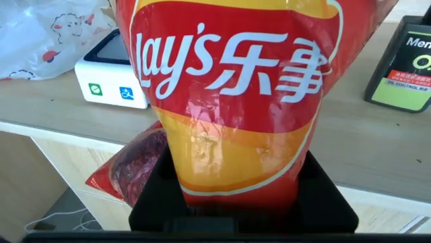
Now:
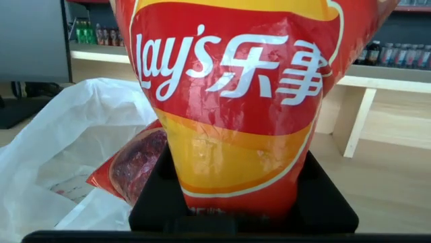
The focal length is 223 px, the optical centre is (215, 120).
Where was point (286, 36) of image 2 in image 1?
moved
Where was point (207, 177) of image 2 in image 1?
moved
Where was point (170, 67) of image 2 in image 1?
moved
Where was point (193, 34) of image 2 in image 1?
moved
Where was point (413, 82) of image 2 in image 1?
out of view
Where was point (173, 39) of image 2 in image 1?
moved
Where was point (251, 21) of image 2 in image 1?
moved
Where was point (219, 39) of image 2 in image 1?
moved
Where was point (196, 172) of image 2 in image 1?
moved
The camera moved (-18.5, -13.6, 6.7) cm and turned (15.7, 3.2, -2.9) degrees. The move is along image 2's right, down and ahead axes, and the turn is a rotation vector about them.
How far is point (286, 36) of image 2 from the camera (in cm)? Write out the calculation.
Same point in image 1: it moved, so can't triangulate
Depth ≈ 5.7 cm
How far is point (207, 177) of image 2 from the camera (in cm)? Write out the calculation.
Same point in image 1: it moved, so can't triangulate
Depth ≈ 6.3 cm
